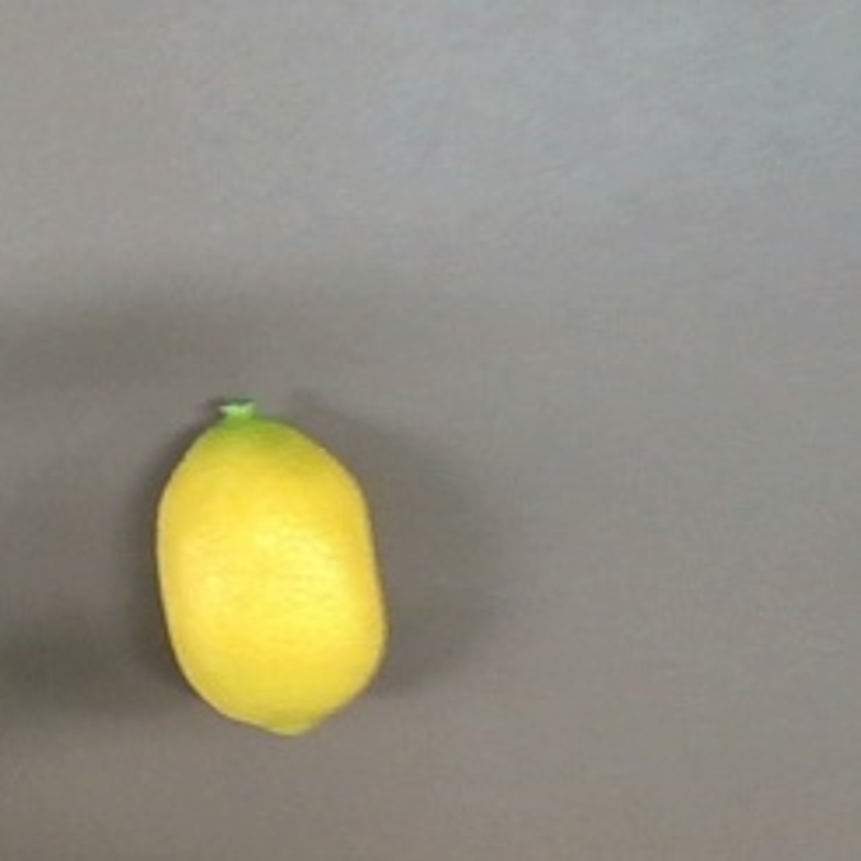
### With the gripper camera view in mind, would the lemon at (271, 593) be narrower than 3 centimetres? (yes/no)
no

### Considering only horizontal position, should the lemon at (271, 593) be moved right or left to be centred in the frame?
right

